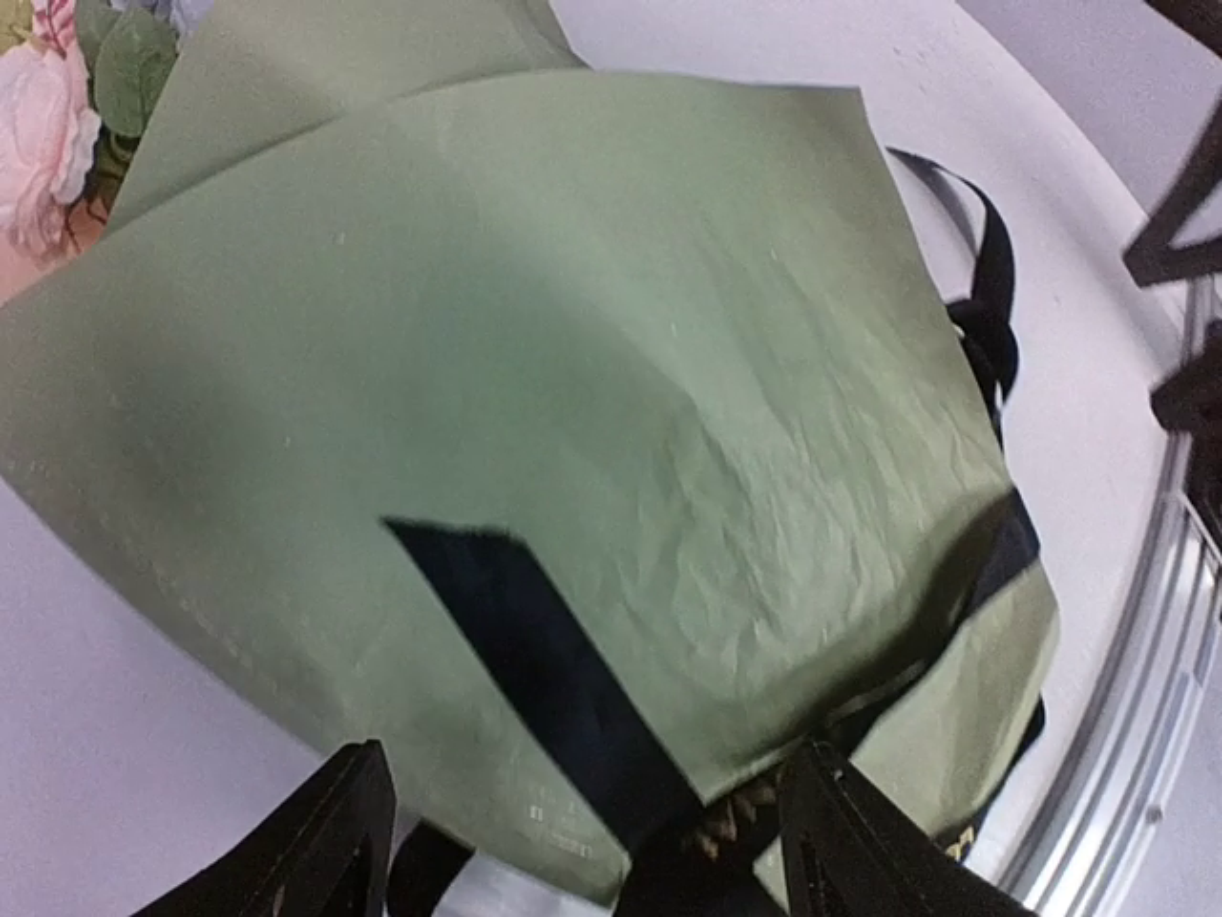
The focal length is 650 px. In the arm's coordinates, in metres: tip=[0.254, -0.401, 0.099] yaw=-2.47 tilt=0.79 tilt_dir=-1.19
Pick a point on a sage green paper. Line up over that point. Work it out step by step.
Sage green paper: at (617, 319)
Going straight down, the gripper lands at: (528, 728)
Offset right in the picture ≈ 0.012 m
Offset up in the picture ≈ 0.092 m
Picture right, in the arm's axes = (cos(yaw), sin(yaw)) = (cos(-2.47), sin(-2.47)) = (-0.783, -0.622)
Picture up, in the arm's axes = (-sin(yaw), cos(yaw)) = (0.622, -0.783)
Move = offset right · picture right + offset up · picture up = 0.012 · (-0.783, -0.622) + 0.092 · (0.622, -0.783) = (0.048, -0.080) m
Target = tip + move = (0.254, -0.401) + (0.048, -0.080) = (0.302, -0.481) m
Distance to move = √(0.048² + (-0.080)²) = 0.093 m
Lined up already (within 0.02 m)? 0.093 ≥ 0.02, so no
